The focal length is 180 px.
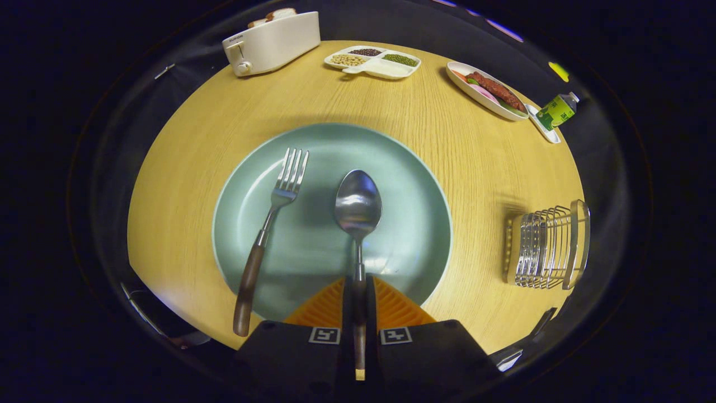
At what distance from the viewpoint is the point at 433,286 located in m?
0.127

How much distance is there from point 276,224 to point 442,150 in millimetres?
202

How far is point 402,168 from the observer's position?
6.50 inches

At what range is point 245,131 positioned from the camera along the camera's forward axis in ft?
0.604

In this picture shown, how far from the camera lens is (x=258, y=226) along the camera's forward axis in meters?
0.151

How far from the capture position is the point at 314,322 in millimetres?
78

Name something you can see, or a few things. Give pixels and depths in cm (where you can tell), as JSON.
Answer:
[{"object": "wire cutlery holder", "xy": [547, 246]}, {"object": "green plate", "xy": [414, 224], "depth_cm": 16.0}, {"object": "spoon", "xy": [358, 208], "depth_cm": 15.5}]

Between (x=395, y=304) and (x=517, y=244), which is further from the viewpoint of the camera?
(x=517, y=244)

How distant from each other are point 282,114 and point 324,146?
0.100 m

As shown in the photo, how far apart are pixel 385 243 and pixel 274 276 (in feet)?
0.347

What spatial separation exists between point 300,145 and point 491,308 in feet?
0.983

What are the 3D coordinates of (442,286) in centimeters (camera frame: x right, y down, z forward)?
(7.9, 8.8, 15.3)

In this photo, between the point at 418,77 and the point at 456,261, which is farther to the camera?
the point at 418,77

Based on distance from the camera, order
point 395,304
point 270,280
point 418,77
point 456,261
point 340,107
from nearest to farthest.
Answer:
1. point 395,304
2. point 270,280
3. point 456,261
4. point 340,107
5. point 418,77

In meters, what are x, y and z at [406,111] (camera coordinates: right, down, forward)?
(0.058, -0.148, 0.205)

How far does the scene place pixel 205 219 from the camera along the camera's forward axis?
0.503 ft

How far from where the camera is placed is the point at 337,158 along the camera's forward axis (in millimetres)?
172

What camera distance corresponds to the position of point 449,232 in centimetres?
13.7
